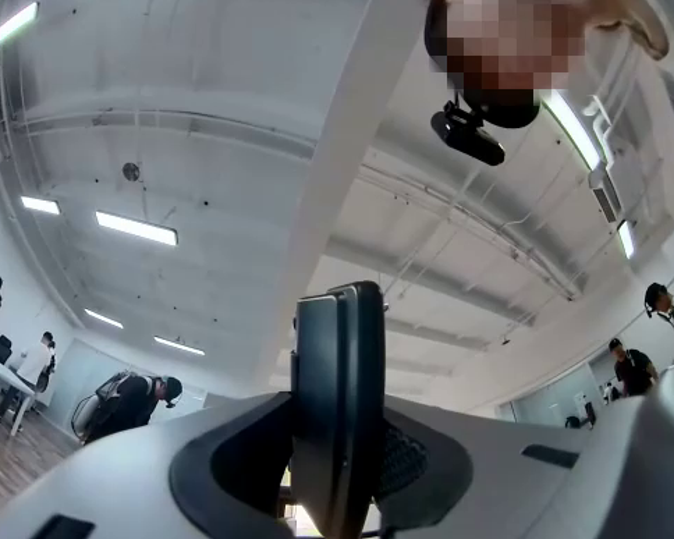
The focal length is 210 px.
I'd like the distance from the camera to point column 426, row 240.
2.87 metres.
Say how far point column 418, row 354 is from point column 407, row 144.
5.16 metres.
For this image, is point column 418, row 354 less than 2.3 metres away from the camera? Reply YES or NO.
NO.
